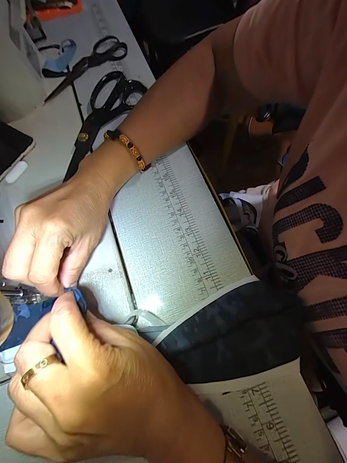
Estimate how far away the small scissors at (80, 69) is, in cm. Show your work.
Edge pixels: (44, 100), (127, 51)
Actual size parallel to the image plane ≈ 15.2 cm
Apparent size = sqrt((127 - 44)^2 + (100 - 51)^2) = 96 px
Focal length ≈ 200 px
Distance = focal length * actual size / apparent size = 200 * 15.2 / 96 = 31.7 cm
